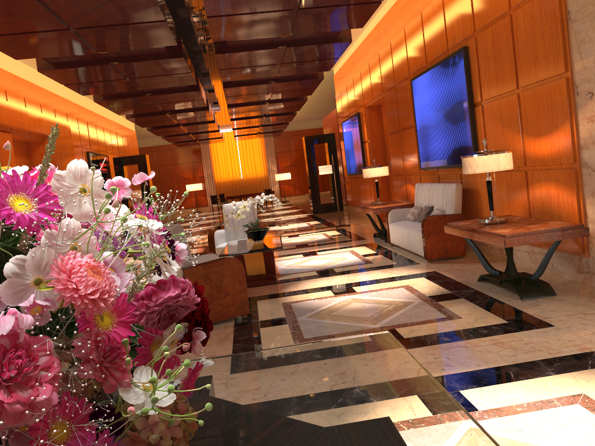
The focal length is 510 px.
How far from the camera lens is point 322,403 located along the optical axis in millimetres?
1176

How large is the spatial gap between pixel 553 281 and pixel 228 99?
354 inches

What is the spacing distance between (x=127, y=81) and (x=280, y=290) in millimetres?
5272

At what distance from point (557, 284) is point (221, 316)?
10.1 ft

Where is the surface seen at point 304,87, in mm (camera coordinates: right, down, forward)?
(168, -2654, 11934)

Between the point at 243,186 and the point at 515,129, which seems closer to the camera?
the point at 515,129

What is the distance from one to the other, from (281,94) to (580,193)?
29.0 ft

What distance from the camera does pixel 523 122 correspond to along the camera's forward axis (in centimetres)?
521

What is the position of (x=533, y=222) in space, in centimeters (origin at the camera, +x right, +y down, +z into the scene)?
(213, 18, 465)

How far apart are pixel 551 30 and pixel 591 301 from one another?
7.78ft

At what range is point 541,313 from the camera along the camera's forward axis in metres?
3.96

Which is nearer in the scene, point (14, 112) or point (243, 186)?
point (14, 112)

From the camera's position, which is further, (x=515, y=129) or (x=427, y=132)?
(x=427, y=132)

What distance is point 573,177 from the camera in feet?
14.9

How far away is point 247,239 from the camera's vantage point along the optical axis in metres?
7.04

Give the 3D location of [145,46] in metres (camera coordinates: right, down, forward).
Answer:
(-2.08, -2.14, 7.04)

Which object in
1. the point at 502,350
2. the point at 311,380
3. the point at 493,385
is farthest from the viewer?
the point at 502,350

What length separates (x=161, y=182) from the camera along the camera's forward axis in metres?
27.2

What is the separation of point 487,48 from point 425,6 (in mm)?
2044

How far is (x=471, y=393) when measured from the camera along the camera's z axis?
276cm

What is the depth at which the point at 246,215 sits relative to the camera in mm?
8060

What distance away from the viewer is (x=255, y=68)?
9.23 metres

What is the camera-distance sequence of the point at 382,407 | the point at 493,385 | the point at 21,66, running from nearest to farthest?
the point at 382,407 → the point at 493,385 → the point at 21,66
